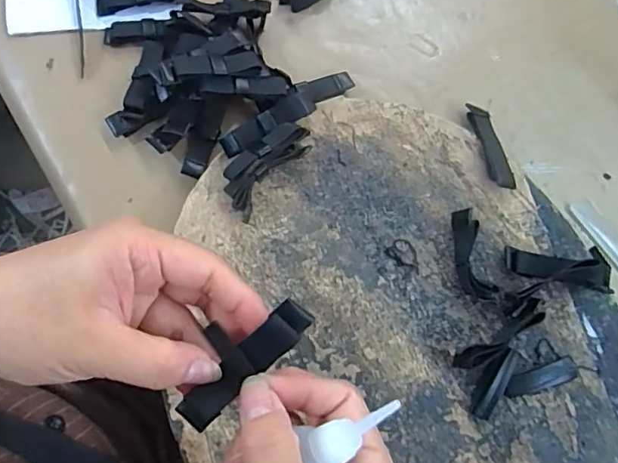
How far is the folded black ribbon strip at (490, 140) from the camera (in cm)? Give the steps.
Opposite edges: (473, 104), (505, 188)
True size: about 6.3 cm
Size in pixels = sqrt((505 - 473)^2 + (188 - 104)^2) = 90 px
Focal length: about 530 px
Depth = focal length * true size / size in pixels = 530 * 6.3 / 90 = 37.1 cm
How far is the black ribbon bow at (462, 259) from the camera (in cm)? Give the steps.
Opposite edges: (457, 210), (484, 300)
True size: about 6.1 cm
Size in pixels = sqrt((484 - 457)^2 + (300 - 210)^2) = 94 px
Depth = focal length * true size / size in pixels = 530 * 6.1 / 94 = 34.4 cm
